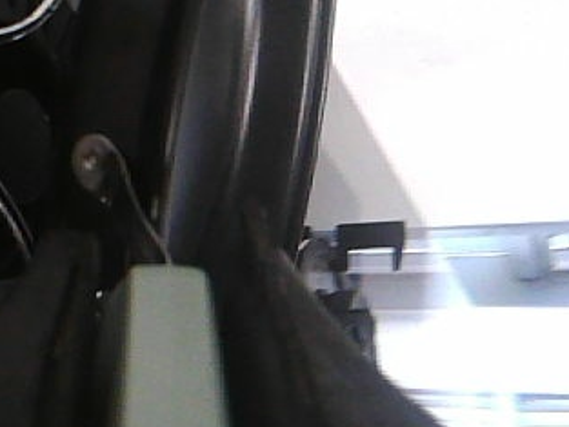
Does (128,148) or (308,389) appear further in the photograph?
(128,148)

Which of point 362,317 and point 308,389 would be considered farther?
point 362,317

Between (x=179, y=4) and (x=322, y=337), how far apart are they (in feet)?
0.268

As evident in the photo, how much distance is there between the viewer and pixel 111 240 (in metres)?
0.147

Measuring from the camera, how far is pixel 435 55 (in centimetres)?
74.4

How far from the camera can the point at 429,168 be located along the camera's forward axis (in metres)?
0.995

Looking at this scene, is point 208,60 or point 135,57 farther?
point 208,60

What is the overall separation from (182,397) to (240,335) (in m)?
0.015

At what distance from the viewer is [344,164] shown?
83.3cm

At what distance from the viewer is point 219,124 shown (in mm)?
290

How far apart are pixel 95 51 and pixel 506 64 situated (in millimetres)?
645

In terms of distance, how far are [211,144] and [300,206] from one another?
0.042 metres

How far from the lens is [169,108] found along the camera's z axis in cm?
15.3

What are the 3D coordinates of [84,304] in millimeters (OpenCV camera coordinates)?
(-23, 11, 105)

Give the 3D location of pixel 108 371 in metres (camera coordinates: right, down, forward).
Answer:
(-0.020, 0.018, 0.101)

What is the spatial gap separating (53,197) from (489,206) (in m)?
0.985

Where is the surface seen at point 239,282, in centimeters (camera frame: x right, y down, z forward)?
(-0.6, 0.9, 11.3)

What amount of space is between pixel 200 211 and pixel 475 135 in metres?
0.661

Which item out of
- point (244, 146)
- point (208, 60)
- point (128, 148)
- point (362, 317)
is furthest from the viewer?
point (362, 317)

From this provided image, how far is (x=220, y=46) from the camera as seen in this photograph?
11.21 inches

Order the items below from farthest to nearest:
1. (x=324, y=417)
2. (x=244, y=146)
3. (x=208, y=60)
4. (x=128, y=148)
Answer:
(x=244, y=146)
(x=208, y=60)
(x=128, y=148)
(x=324, y=417)

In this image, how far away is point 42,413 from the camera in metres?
0.080

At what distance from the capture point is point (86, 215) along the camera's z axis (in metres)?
0.150
